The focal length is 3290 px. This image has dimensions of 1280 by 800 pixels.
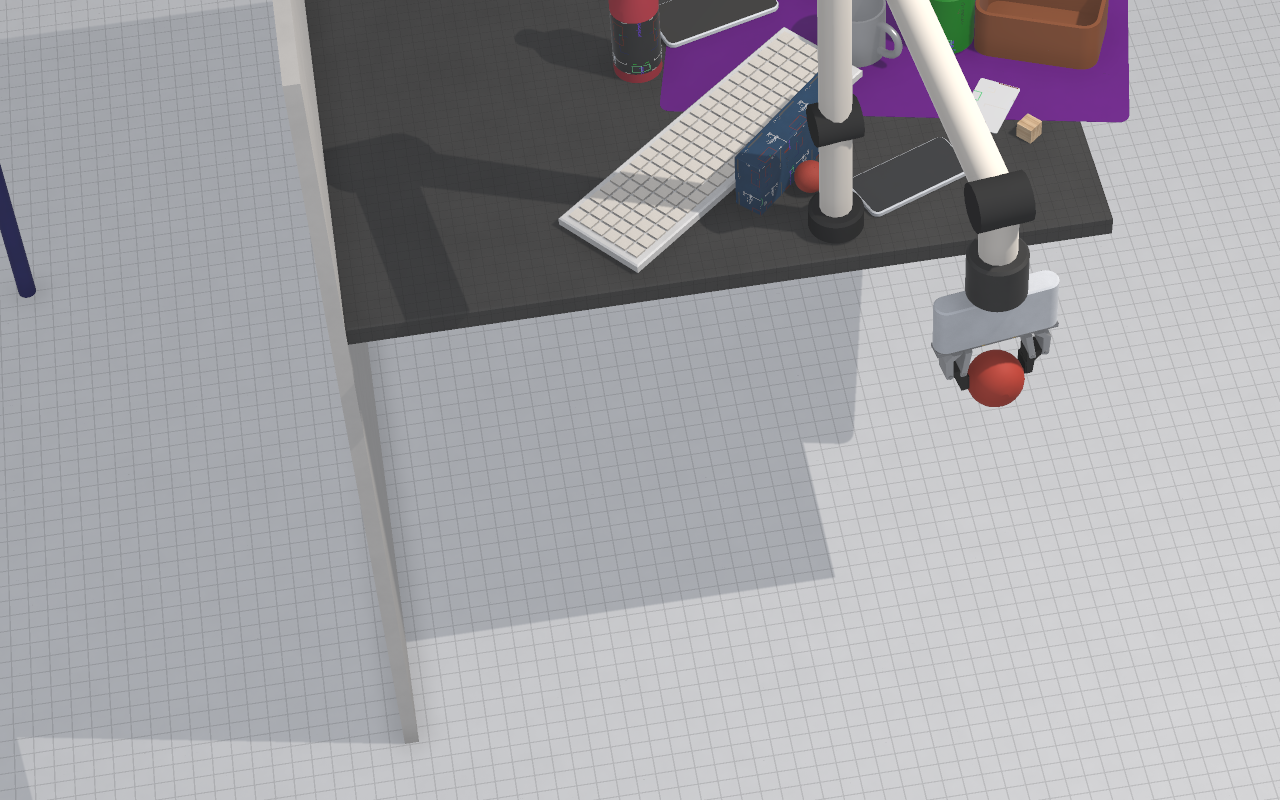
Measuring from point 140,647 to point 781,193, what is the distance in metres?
1.284

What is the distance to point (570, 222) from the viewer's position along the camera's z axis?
404.5 centimetres

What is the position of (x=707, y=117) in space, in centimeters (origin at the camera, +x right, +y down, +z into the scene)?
(8.5, -35.6, 414.6)

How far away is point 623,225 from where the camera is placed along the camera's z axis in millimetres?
4033

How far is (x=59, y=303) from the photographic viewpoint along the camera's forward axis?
5.198 meters

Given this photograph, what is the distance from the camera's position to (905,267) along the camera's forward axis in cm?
515.7

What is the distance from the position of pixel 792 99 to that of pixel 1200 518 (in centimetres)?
111.8

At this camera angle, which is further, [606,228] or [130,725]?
[130,725]

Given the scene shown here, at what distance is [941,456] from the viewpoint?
193.31 inches

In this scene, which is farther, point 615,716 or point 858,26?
point 615,716

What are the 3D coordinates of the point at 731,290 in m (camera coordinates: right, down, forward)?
(0.143, -0.171, 5.145)

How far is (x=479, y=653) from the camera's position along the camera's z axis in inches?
185.83

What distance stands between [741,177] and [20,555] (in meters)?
1.436

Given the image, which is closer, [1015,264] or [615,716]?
[1015,264]

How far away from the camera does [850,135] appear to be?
12.760 ft

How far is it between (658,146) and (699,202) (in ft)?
0.360

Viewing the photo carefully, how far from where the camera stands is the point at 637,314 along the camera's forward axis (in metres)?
5.122

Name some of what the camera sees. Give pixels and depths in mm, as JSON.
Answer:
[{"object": "bin", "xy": [1042, 31], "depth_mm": 4158}, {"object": "ball", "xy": [807, 176], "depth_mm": 4047}]
